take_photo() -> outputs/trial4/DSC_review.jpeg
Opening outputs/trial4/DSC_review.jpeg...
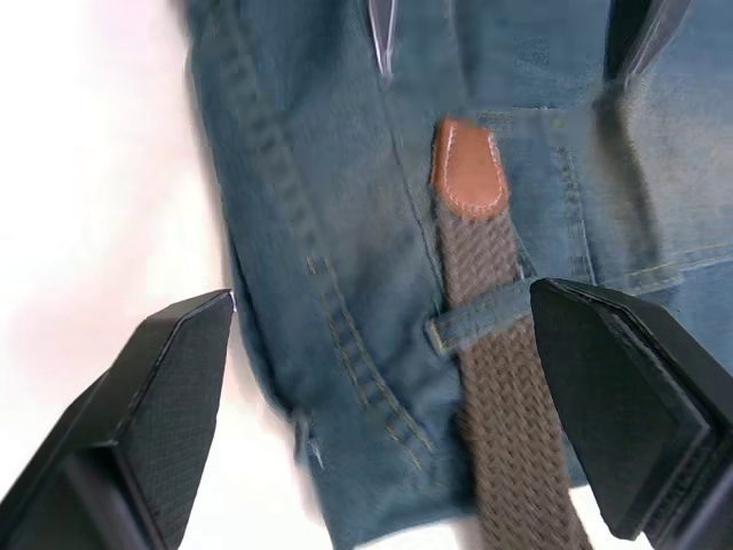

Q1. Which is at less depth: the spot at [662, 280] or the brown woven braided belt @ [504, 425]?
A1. the brown woven braided belt @ [504, 425]

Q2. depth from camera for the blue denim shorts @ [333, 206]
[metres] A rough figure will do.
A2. 0.17 m

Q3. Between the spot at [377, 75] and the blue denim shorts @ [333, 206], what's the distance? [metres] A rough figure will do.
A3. 0.06 m

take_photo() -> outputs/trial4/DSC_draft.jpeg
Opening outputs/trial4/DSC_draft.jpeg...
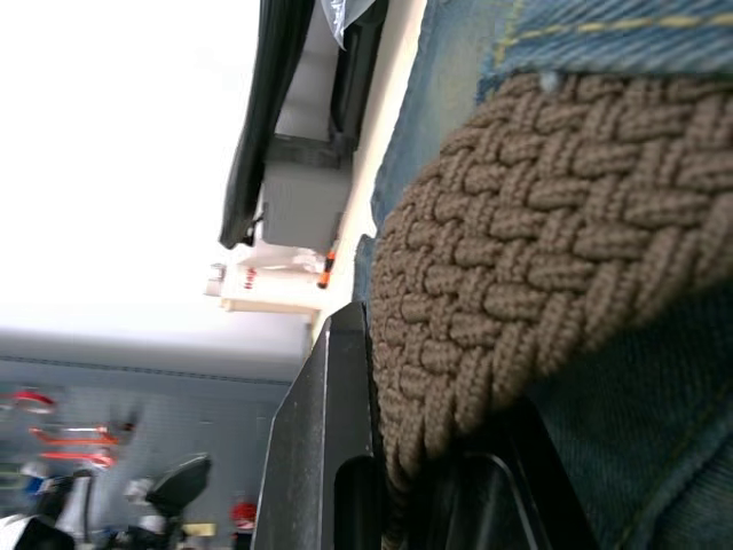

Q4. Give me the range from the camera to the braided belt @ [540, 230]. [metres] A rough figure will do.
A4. 0.06 m

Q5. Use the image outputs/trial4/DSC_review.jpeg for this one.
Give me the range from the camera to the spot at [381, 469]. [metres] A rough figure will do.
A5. 0.16 m

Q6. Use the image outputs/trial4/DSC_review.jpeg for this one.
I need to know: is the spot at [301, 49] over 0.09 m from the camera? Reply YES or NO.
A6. YES

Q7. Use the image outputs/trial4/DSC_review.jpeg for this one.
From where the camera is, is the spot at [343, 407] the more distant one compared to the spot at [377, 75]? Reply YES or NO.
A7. NO

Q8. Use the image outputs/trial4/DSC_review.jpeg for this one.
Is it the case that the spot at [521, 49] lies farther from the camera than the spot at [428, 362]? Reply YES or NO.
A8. YES

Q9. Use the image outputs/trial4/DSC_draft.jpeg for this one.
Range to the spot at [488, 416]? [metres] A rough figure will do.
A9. 0.05 m

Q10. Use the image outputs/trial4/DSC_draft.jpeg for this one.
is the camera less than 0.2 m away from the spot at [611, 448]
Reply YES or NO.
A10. YES

